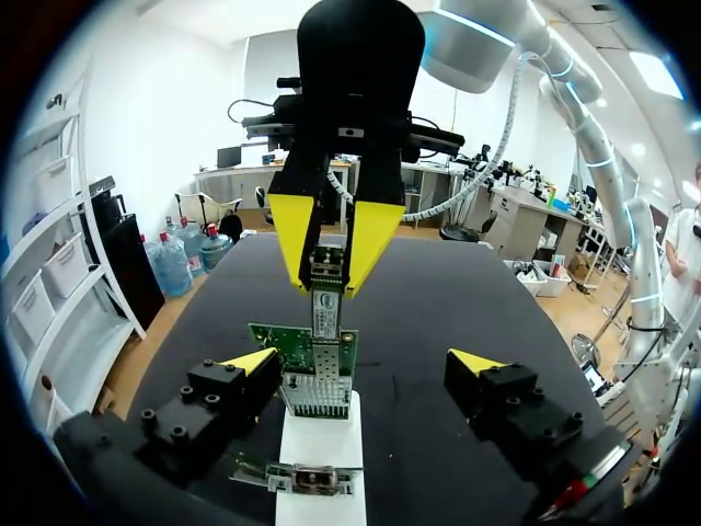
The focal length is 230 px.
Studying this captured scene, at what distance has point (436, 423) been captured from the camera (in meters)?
0.204

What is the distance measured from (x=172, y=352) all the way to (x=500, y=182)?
2.292m

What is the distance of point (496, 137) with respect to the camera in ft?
7.163

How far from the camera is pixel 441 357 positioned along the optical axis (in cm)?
28.5

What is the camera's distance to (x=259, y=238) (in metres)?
0.543

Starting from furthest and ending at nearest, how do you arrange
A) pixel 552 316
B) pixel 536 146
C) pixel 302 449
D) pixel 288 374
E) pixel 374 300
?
pixel 536 146 > pixel 552 316 > pixel 374 300 > pixel 302 449 > pixel 288 374

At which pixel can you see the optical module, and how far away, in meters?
(326, 309), 0.105 meters

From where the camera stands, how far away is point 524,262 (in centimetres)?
164.3

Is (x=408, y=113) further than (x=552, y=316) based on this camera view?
No

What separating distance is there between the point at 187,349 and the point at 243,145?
115.18 inches

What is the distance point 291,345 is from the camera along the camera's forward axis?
0.132 metres

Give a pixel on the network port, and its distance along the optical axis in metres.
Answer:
(320, 359), 0.133 metres

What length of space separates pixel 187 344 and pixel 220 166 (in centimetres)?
250.5

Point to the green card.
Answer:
[274,343]

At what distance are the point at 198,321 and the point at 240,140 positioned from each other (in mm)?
3003

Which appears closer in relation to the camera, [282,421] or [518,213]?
[282,421]

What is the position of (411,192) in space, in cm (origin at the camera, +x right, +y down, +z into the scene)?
(56.2, -85.3, 246.3)

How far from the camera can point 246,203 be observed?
281.6cm

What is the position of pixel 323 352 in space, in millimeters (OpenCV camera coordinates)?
(-22, 49, 128)

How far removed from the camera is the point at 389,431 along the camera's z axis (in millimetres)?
198
